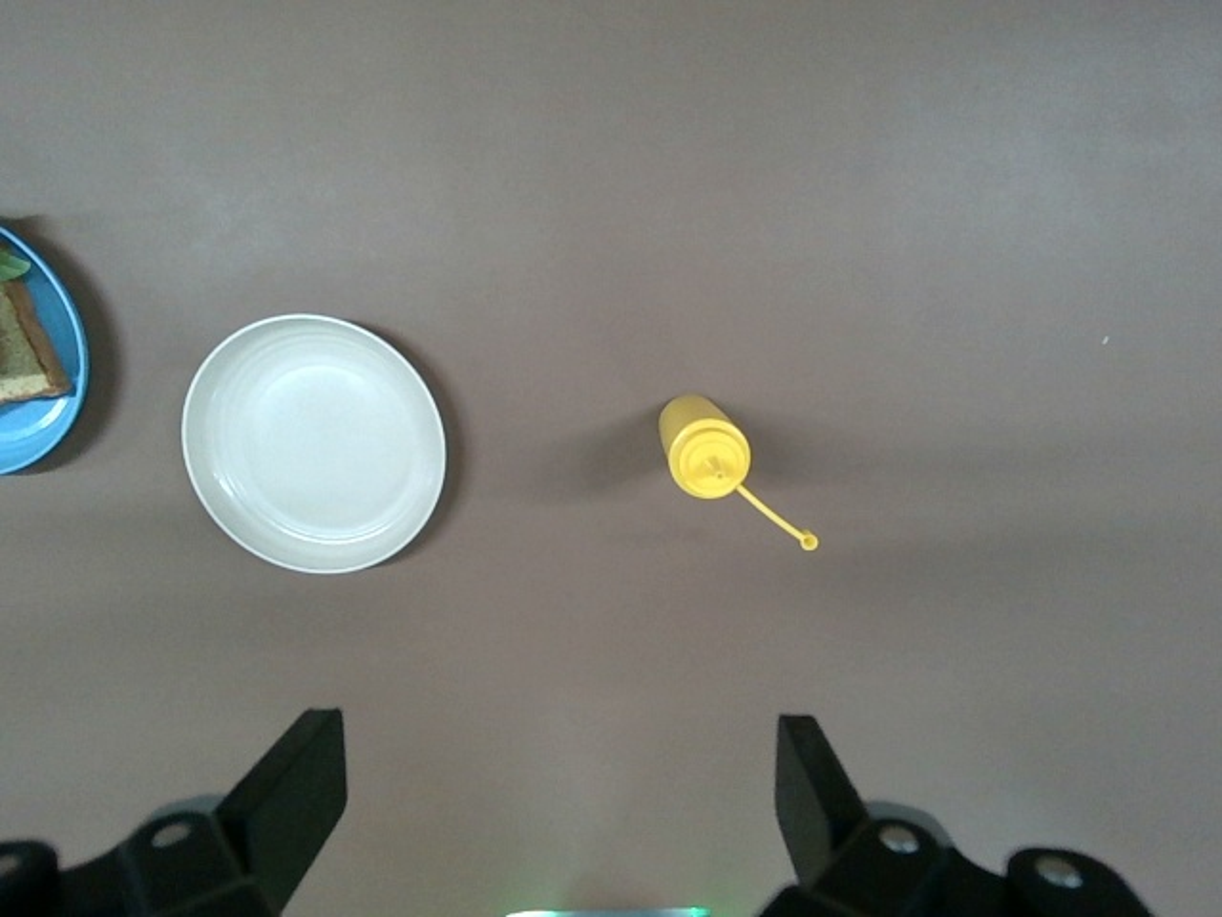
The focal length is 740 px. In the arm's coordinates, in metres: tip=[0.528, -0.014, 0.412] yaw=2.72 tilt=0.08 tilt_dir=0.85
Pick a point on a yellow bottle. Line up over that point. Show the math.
Yellow bottle: pixel (707, 449)
Going straight down, the gripper lands at: (608, 438)
Gap right in the image ≈ 0.060 m
Gap up in the image ≈ 0.016 m
Image right, in the arm's axes = (cos(yaw), sin(yaw)) = (cos(2.72), sin(2.72)) = (-0.912, 0.409)
Image up, in the arm's axes = (-sin(yaw), cos(yaw)) = (-0.409, -0.912)
Move = gap right × image right + gap up × image up = 0.060 × (-0.912, 0.409) + 0.016 × (-0.409, -0.912) = (-0.061, 0.010) m
New position = tip + move = (0.528, -0.014) + (-0.061, 0.010) = (0.467, -0.004) m
Distance to move = √((-0.061)² + 0.010²) = 0.062 m
Already lined up (within 0.02 m)? 0.062 ≥ 0.02, so no
